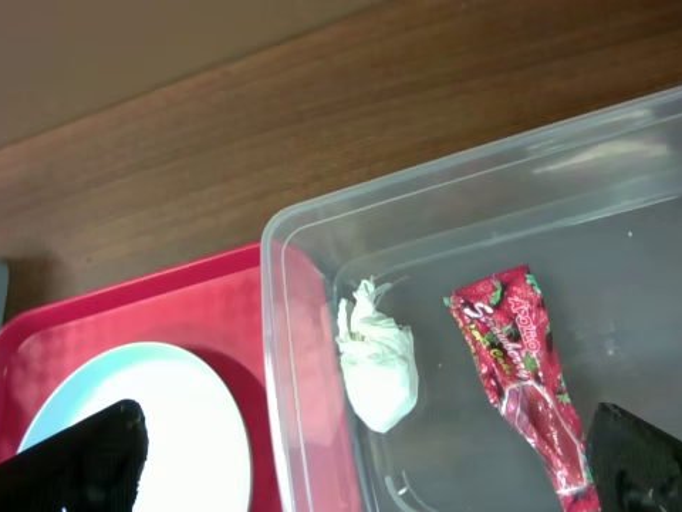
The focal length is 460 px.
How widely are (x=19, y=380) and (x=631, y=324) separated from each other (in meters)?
0.453

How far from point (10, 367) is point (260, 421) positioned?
23.4 centimetres

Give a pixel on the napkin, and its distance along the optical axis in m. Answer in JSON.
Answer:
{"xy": [381, 366], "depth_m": 0.263}

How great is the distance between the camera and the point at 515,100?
34.6 centimetres

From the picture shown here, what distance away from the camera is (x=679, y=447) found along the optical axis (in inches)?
2.71

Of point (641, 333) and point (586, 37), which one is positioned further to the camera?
point (586, 37)

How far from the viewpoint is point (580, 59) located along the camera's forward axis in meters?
0.343

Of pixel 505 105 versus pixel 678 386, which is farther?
pixel 505 105

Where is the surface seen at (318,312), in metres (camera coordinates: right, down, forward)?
(-0.013, 0.035, 0.288)

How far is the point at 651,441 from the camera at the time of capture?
0.237ft

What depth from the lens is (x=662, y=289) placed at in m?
0.264

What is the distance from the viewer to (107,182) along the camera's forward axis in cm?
44.5

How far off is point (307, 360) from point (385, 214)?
89 millimetres

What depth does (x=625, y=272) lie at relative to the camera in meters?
0.274

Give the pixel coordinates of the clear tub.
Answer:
(513, 214)

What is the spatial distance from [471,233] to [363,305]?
8.7 cm

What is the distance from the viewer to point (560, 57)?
0.348 m

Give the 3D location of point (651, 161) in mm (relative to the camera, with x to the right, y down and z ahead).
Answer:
(173, -53, 245)

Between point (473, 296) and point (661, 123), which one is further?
point (473, 296)
